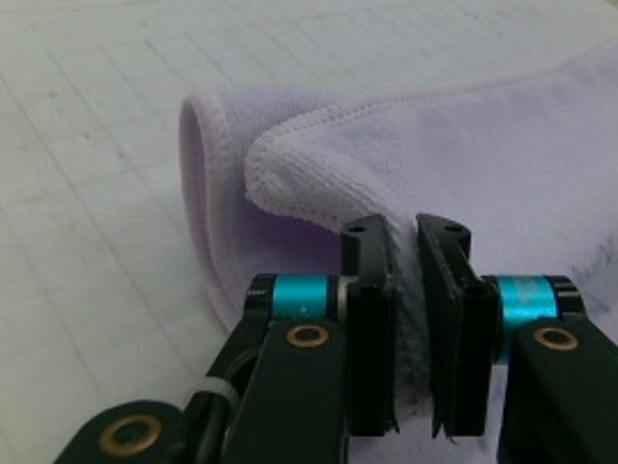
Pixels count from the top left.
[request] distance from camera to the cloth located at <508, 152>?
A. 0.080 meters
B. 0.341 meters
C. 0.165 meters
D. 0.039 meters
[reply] C
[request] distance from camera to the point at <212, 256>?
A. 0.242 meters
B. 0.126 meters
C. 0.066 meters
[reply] B
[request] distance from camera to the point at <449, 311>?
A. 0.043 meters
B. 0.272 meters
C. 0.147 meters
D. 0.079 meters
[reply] D
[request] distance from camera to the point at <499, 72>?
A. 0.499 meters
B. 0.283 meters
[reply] B
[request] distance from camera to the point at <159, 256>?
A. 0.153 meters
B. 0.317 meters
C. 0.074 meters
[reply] A
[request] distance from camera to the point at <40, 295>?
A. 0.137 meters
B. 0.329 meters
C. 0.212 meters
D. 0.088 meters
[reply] A
